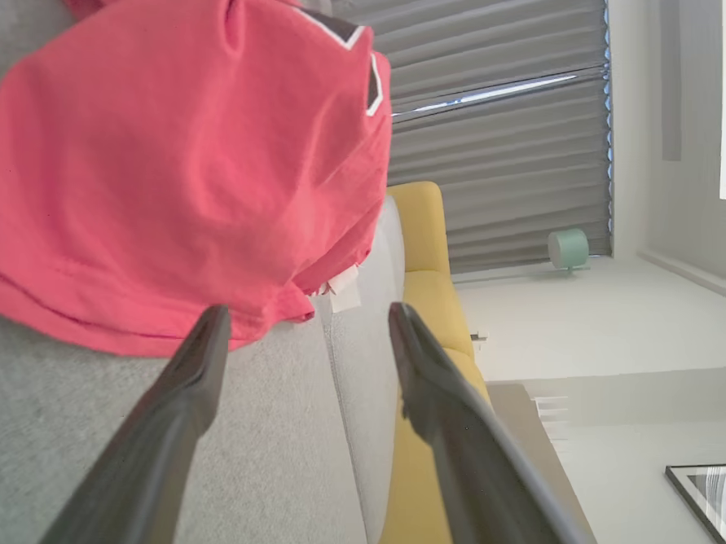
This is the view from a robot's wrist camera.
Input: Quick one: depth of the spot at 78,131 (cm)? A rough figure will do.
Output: Depth: 10 centimetres.
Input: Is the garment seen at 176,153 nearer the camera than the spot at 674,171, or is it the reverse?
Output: Closer: the garment seen at 176,153
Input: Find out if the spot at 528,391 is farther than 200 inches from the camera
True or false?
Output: false
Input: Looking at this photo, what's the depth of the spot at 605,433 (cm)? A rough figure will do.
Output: Roughly 194 centimetres.
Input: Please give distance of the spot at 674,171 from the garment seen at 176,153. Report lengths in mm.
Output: approx 3848 millimetres
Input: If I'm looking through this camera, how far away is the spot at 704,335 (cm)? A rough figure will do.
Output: Approximately 218 centimetres.
